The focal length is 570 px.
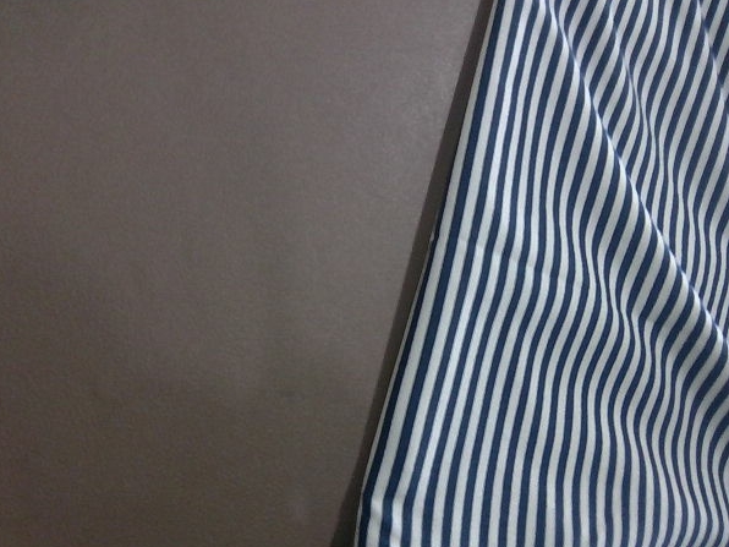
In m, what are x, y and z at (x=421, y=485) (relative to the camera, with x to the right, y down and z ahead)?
(0.017, 0.062, 0.165)

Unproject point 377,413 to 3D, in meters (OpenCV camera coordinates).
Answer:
(0.004, 0.041, 0.167)

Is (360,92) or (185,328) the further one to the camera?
(360,92)

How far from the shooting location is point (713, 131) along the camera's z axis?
236 mm

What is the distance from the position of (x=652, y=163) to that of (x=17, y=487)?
0.233 metres

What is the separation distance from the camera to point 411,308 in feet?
0.576

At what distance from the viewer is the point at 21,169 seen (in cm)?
13.8

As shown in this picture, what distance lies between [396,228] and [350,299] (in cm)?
2.7

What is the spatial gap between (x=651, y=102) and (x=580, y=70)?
38mm

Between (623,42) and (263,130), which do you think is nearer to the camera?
(263,130)

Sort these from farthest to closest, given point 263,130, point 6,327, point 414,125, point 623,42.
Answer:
point 623,42 > point 414,125 > point 263,130 > point 6,327

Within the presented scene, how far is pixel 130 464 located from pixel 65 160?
7.7cm

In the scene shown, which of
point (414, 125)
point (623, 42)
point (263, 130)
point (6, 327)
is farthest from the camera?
point (623, 42)

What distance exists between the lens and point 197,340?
0.490ft

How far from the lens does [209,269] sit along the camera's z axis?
0.501 ft

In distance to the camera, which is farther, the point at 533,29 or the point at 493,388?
the point at 533,29

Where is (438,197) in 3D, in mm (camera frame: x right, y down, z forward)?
(24, -24, 184)

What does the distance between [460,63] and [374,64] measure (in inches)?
1.28

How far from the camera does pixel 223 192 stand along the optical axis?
157 millimetres

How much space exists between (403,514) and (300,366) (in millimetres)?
52

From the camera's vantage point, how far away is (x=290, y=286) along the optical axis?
161 millimetres

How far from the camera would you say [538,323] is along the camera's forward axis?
0.188 metres

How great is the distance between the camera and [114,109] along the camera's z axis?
0.486 ft
